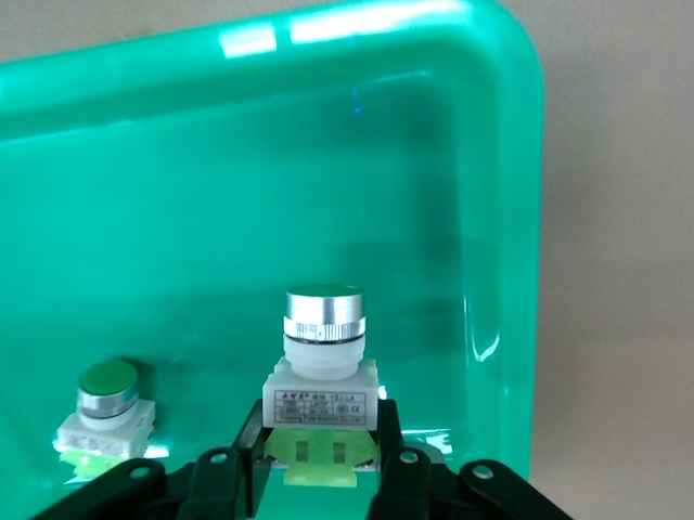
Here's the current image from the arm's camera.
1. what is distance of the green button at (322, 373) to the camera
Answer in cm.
13.5 cm
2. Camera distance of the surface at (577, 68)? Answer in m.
0.158 m
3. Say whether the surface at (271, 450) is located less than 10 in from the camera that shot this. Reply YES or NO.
YES
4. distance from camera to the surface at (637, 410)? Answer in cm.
23.2 cm
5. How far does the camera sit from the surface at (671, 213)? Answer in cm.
18.2 cm
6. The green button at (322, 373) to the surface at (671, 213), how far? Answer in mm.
167 mm
